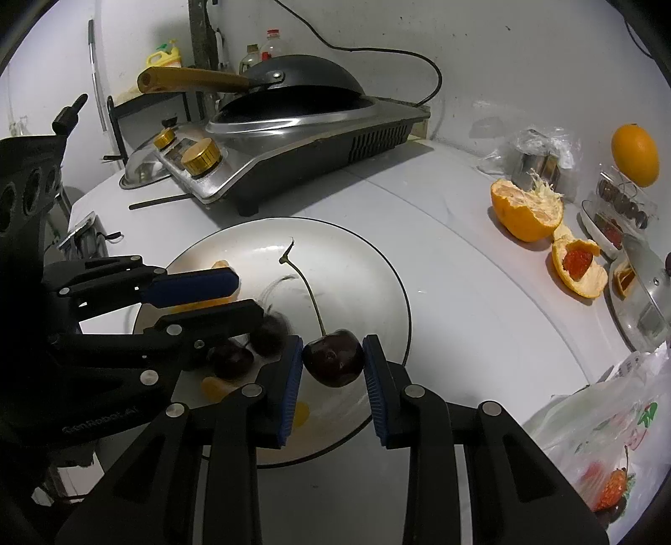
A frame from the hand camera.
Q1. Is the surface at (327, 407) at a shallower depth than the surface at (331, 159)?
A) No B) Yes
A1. B)

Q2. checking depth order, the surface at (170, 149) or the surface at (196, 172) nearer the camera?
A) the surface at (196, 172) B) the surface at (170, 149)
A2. A)

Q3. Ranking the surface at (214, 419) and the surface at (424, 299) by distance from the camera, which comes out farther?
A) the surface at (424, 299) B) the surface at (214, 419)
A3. A)

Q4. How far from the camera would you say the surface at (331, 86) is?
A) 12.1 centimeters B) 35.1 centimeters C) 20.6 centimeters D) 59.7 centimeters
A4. B)

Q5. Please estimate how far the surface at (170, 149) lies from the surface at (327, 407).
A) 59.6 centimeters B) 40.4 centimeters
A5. B)

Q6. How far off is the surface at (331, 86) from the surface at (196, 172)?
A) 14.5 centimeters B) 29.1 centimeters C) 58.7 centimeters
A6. B)

